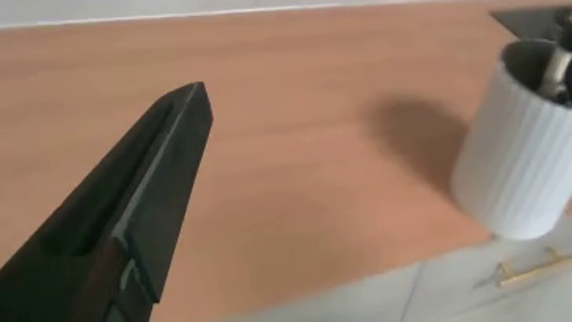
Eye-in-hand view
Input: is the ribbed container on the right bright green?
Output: No, the ribbed container is white.
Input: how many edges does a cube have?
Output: A cube has 12 edges.
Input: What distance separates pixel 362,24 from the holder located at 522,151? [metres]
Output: 0.510 m
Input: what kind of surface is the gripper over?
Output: a wood-look kitchen countertop
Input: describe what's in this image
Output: A dark gripper finger reaches in from the left over a wooden countertop, with a white ribbed pot holding something at the right edge and pale cabinet fronts below.
